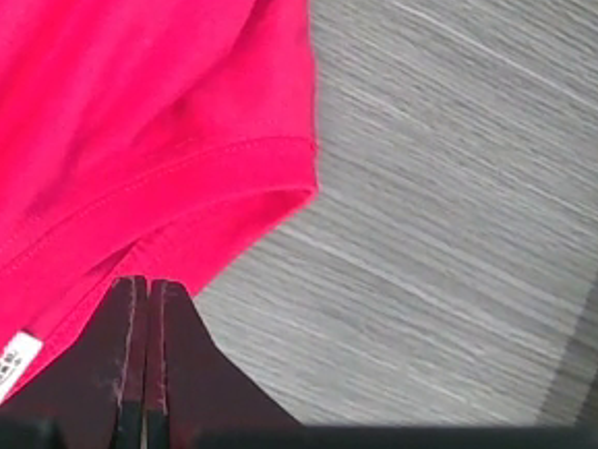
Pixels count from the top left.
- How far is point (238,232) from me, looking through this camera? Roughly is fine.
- Its depth is about 27 cm.
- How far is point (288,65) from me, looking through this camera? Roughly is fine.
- Its depth is about 26 cm.
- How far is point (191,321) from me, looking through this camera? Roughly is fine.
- Its depth is about 12 cm.
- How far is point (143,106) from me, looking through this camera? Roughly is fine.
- Its depth is about 25 cm.
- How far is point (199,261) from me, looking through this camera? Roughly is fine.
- Its depth is about 27 cm.
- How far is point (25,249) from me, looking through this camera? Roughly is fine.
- Its depth is about 24 cm.
